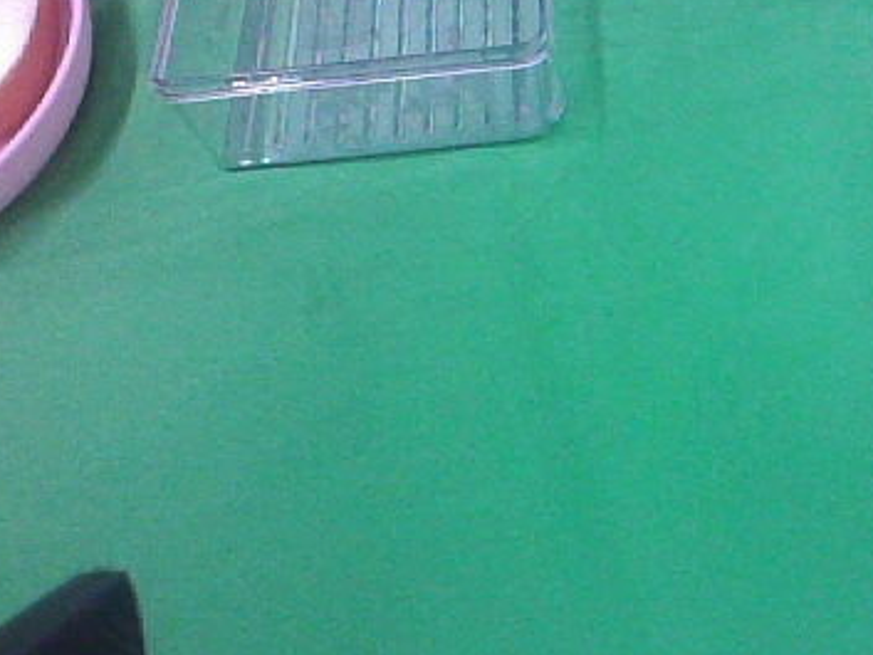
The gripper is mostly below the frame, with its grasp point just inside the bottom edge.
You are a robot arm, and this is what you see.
Is the plate near (53, 92) leftward or rightward of the gripper?
Options: left | right
left
How far away along the pointing direction is the plate near (53, 92) from the gripper fingertips?
Options: 69cm | 16cm | 33cm
33cm
